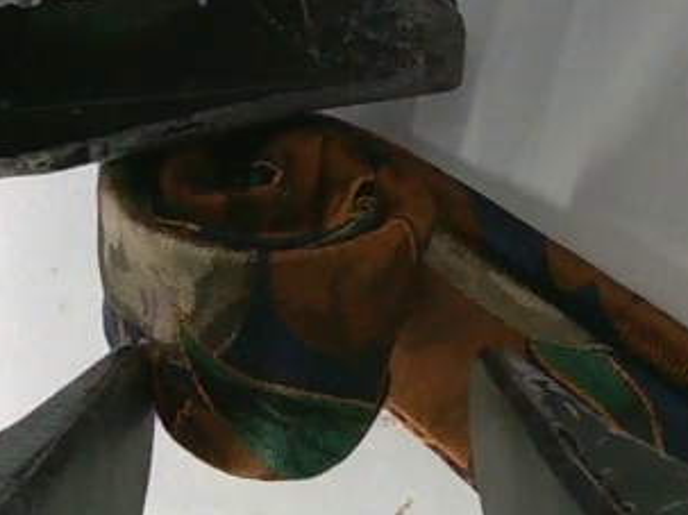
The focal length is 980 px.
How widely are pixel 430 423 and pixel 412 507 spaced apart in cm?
2.5

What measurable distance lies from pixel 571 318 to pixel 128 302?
0.07 m

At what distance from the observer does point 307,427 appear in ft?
0.44

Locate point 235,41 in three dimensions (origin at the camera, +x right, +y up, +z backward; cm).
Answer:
(-1.6, 3.1, -13.9)

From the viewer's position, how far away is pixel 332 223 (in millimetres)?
141

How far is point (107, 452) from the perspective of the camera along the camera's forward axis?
0.385ft

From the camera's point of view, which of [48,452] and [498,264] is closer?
[48,452]

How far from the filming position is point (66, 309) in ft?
0.74

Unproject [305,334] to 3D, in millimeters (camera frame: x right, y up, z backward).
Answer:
(-5, -10, -131)

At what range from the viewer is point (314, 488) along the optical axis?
0.19m

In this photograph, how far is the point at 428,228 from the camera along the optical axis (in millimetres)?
158

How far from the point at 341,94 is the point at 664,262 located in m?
0.06

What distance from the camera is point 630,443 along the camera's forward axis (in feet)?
0.33

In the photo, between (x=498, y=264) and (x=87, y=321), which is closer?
(x=498, y=264)

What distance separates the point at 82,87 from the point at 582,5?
77mm

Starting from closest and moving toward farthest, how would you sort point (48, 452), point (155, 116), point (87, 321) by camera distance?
point (48, 452), point (155, 116), point (87, 321)

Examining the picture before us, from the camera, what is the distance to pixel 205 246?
12.8cm

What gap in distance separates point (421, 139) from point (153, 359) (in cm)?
6.3

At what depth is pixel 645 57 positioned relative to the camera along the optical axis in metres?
0.15

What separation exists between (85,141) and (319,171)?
37 millimetres

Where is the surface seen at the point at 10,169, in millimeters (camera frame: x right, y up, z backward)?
(-45, 12, -131)

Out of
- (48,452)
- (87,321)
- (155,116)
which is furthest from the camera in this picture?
(87,321)
